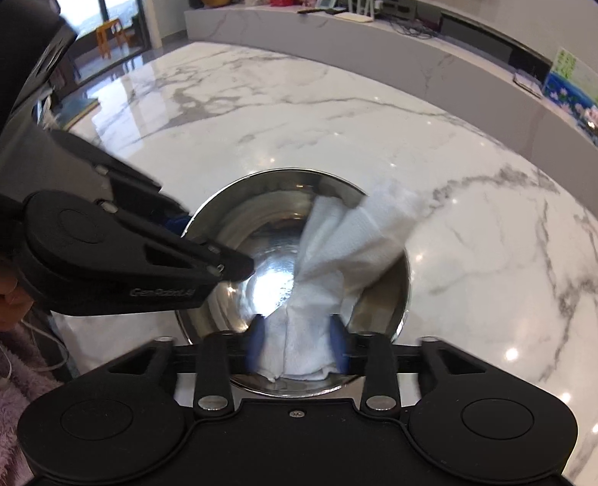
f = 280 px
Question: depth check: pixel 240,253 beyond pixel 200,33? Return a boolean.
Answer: false

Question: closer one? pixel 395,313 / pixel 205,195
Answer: pixel 395,313

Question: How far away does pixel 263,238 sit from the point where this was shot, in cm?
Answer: 15.5 cm

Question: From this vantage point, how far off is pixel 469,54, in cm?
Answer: 96.5 cm

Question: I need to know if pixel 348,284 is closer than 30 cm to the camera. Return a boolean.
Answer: true

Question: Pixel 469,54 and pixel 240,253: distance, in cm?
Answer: 148.5 cm

